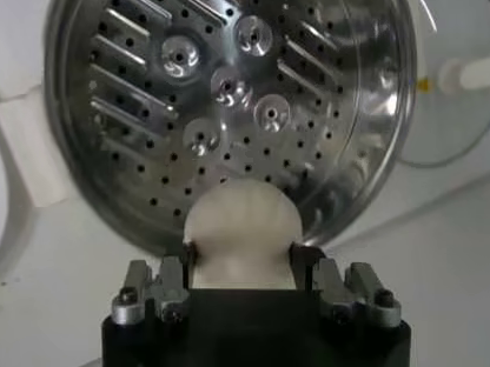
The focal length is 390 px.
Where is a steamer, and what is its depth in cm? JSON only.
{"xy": [226, 73], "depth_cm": 35.7}
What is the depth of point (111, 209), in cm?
29.1
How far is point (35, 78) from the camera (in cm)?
44.4
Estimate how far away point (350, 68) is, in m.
0.387
